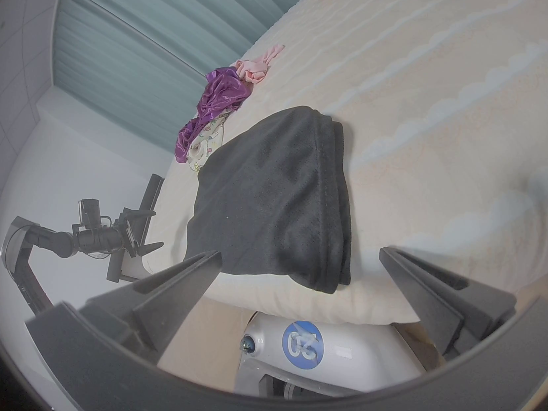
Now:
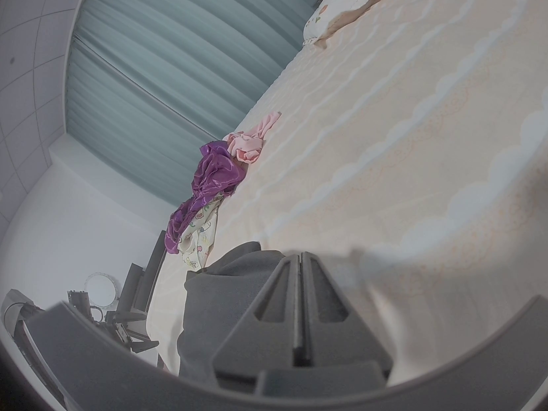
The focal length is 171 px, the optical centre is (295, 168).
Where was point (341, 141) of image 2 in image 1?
[332, 52]
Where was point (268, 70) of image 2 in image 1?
[269, 13]
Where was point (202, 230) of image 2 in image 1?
[210, 138]
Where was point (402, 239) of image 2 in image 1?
[360, 83]
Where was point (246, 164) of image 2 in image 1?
[252, 84]
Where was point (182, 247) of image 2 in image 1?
[192, 153]
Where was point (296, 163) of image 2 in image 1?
[299, 70]
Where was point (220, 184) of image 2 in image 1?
[229, 99]
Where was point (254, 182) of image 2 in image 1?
[262, 91]
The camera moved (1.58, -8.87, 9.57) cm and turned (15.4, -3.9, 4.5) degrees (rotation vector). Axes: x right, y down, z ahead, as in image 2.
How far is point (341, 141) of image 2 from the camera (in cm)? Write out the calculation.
Same point in image 1: (332, 52)
Lens distortion: too large to triangulate
Estimated depth ≈ 17.4 cm
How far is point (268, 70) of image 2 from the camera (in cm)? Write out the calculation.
Same point in image 1: (269, 13)
Lens distortion: too large to triangulate
Estimated depth ≈ 136.0 cm
